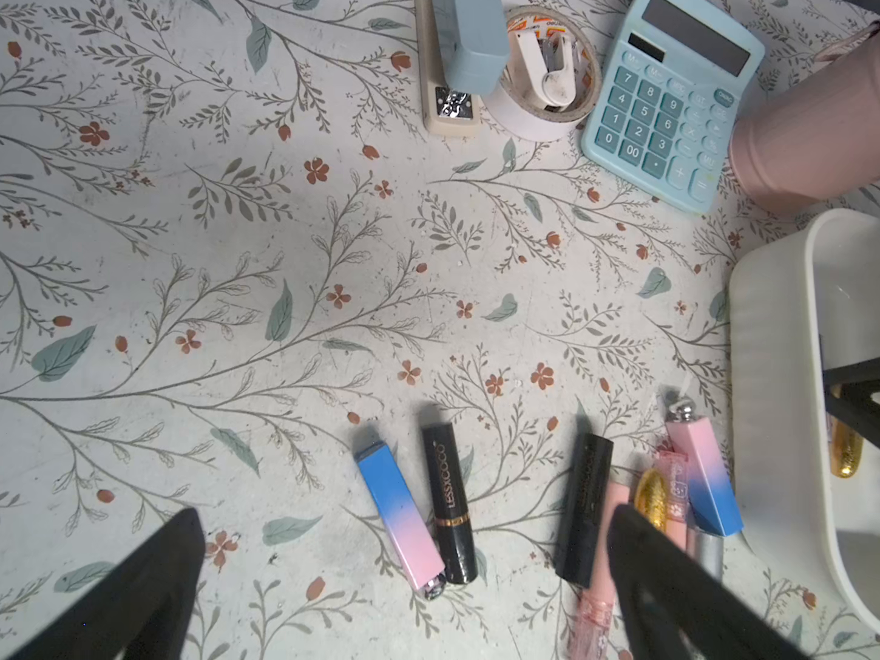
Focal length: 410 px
Query: Coming at the light blue calculator from the side opposite the gripper: is that from the left or right in the image?
Result: right
Query: In which direction, rightward or leftward from the camera, would a sideways sweep of the stapler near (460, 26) bring it into contact with the light blue calculator?
Result: rightward
